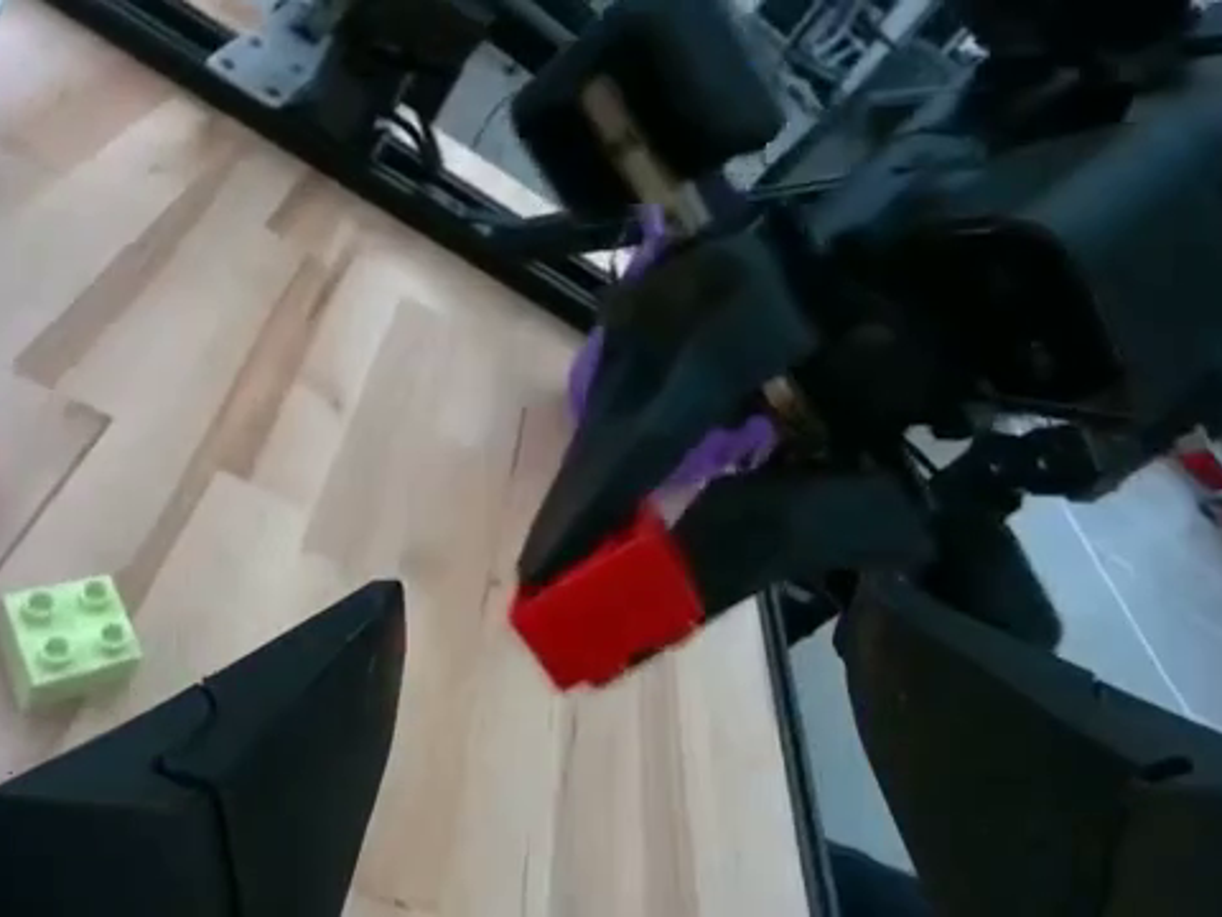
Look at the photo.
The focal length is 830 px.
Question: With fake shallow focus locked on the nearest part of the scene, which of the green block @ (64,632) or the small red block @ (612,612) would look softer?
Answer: The green block.

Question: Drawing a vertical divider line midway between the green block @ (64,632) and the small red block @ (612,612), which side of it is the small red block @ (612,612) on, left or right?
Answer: Right.

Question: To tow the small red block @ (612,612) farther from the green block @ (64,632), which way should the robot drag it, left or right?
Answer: Right.

